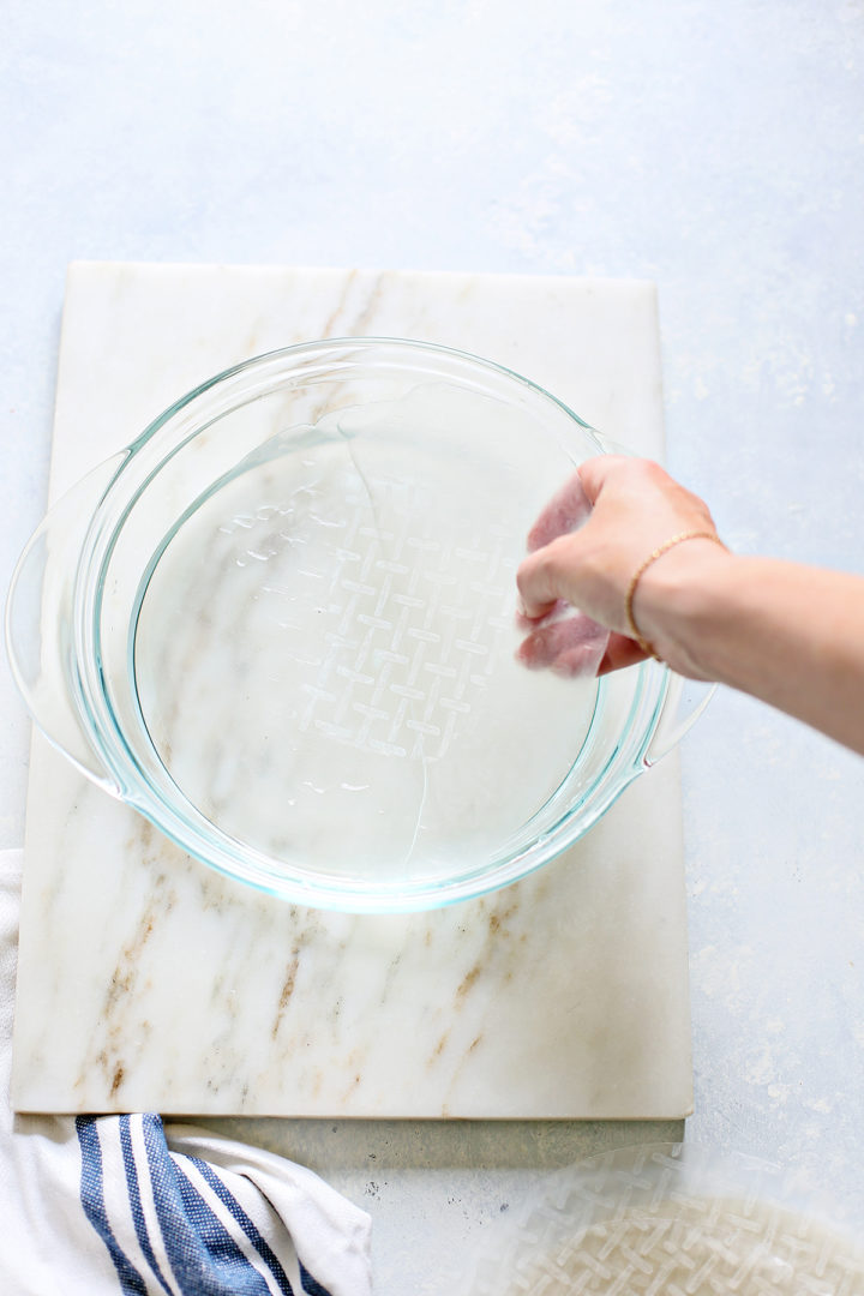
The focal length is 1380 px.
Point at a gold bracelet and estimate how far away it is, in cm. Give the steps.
Pixel: (646, 568)
Edges: (630, 633), (687, 532)
Size in pixels = sqrt((687 - 630)**2 + (633 - 532)**2) = 116 px
Actual size ~ 4.9 cm
Depth = focal length * actual size / size in pixels = 1380 * 4.9 / 116 = 58.3 cm
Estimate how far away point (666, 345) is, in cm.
85.5
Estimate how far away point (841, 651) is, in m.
0.490
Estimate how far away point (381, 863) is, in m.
0.771
